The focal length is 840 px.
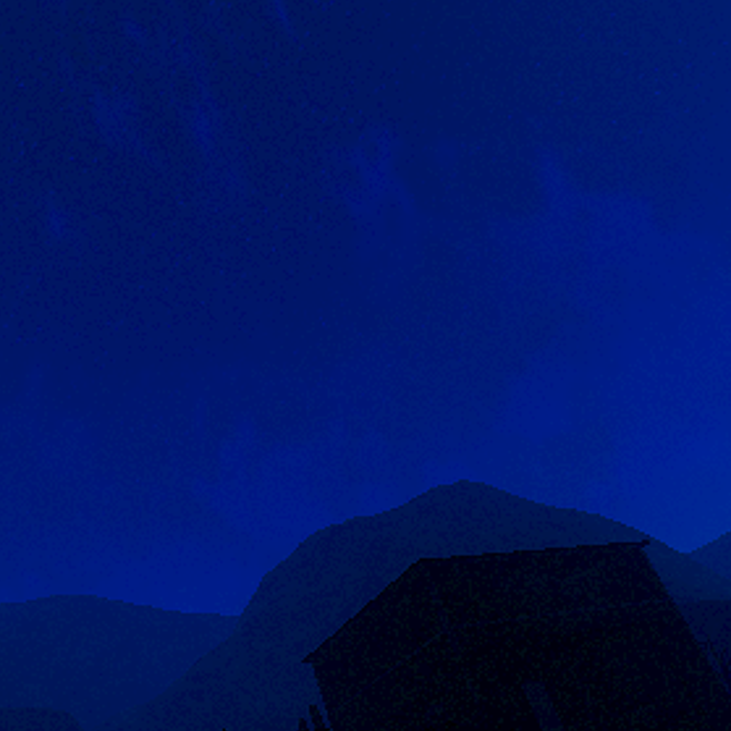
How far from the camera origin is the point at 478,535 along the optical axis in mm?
71710

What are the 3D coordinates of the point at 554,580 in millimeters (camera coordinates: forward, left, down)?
(30125, -5955, 7079)

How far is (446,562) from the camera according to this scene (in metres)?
28.2

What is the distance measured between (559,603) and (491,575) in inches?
101

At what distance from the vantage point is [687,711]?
26954mm

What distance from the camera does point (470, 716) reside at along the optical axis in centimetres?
2572

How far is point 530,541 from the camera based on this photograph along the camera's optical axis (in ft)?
222

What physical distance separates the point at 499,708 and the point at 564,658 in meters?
3.47

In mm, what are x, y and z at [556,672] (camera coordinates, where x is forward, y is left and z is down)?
(27637, -5509, 9281)

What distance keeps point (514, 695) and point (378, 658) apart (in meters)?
5.07

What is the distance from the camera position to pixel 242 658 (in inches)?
2799

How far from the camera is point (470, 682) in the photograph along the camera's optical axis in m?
25.7

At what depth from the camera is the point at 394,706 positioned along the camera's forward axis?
93.7 ft

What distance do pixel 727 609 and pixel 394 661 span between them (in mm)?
26732

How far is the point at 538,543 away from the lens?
220 feet

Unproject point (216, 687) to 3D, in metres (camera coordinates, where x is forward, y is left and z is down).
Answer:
(70.38, 13.06, 26.85)

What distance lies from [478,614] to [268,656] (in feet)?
150
